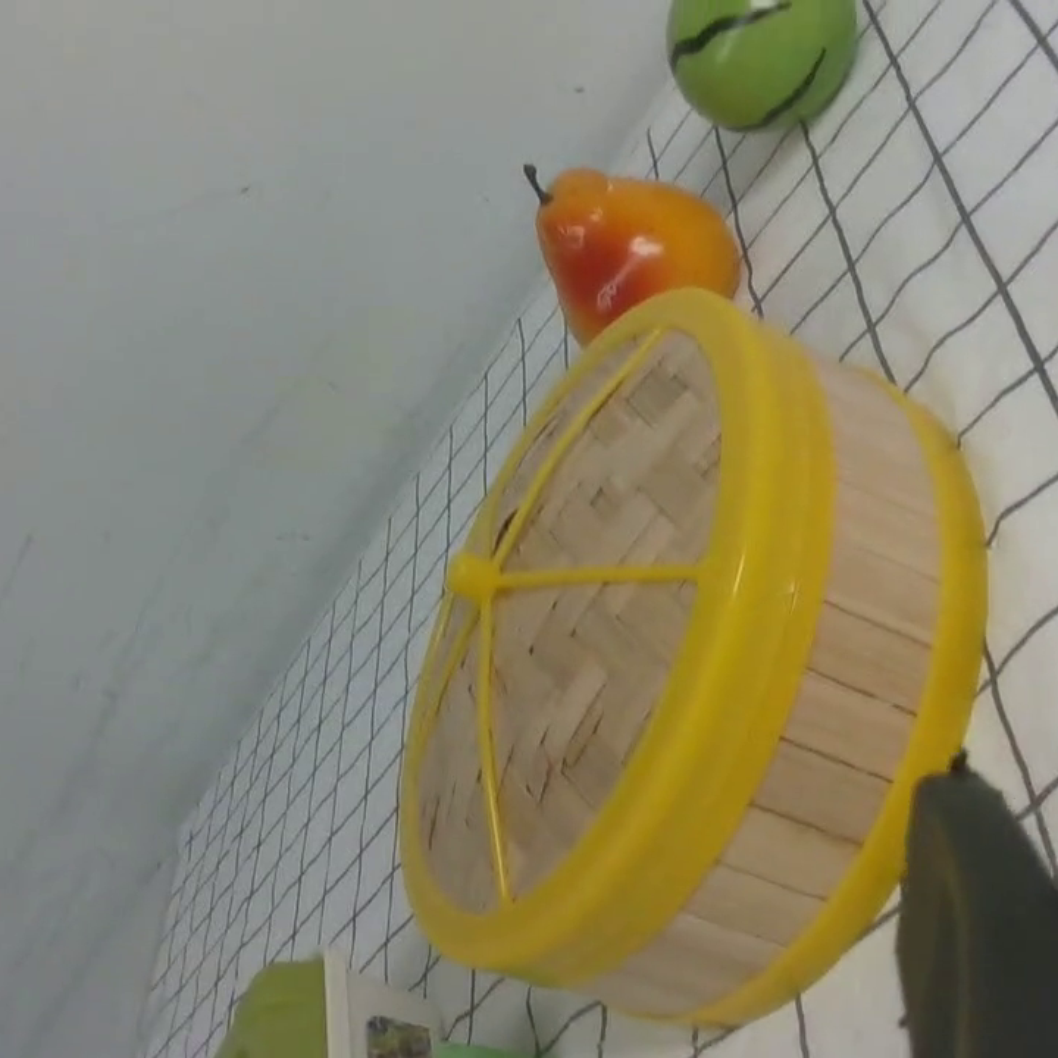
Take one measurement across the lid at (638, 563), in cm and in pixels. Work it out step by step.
Physical span: about 20.5 cm
Endpoints: (523, 975), (713, 295)
Span in the image = sqrt((713 - 523)^2 + (975 - 295)^2) = 706 px
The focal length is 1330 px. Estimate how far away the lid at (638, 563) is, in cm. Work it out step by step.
Depth = focal length * physical span / span in the image = 1330 * 20.5 / 706 = 38.6 cm
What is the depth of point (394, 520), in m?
0.863
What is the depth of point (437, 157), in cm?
77.4
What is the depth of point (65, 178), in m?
0.756
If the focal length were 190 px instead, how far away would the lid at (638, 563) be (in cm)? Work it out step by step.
Depth = focal length * physical span / span in the image = 190 * 20.5 / 706 = 5.5 cm
